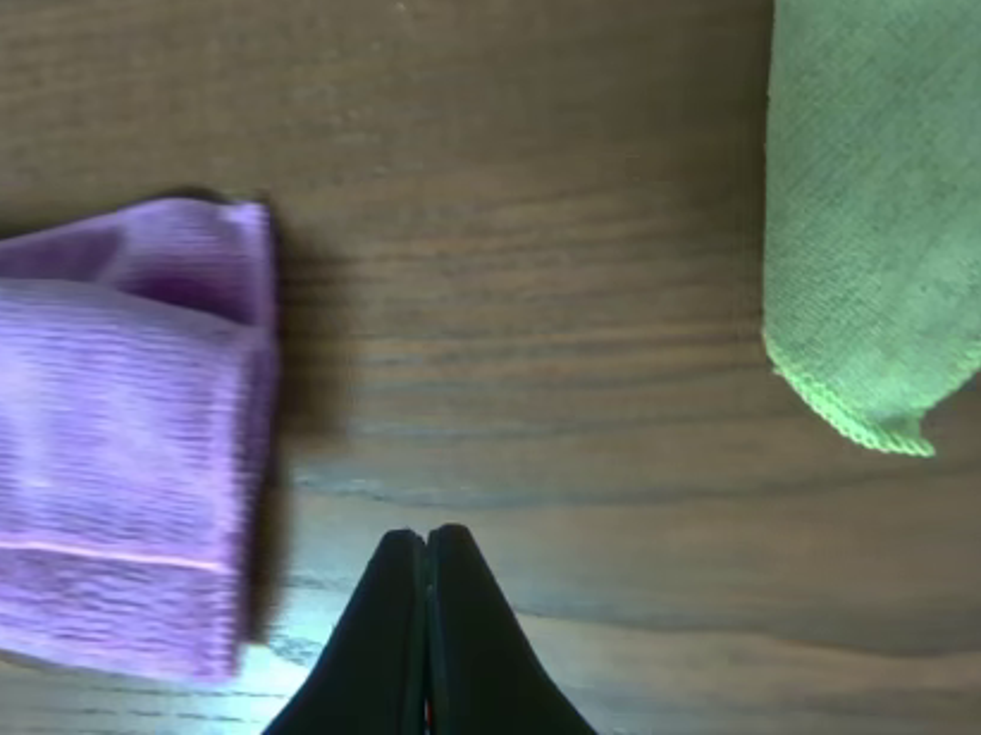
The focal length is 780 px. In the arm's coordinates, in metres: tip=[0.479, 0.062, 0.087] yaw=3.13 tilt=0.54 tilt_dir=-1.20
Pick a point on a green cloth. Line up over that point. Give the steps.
Green cloth: pixel (977, 118)
Where the gripper would land: (501, 473)
Error right in the picture ≈ 0.098 m
Error up in the picture ≈ 0.077 m
Picture right, in the arm's axes = (cos(yaw), sin(yaw)) = (cos(3.13), sin(3.13)) = (-1.000, 0.012)
Picture up, in the arm's axes = (-sin(yaw), cos(yaw)) = (-0.012, -1.000)
Move = error right × picture right + error up × picture up = 0.098 × (-1.000, 0.012) + 0.077 × (-0.012, -1.000) = (-0.099, -0.076) m
Target = tip + move = (0.479, 0.062) + (-0.099, -0.076) = (0.380, -0.014) m
Distance to move = √((-0.099)² + (-0.076)²) = 0.125 m
Already lined up (within 0.02 m)? 0.125 ≥ 0.02, so no
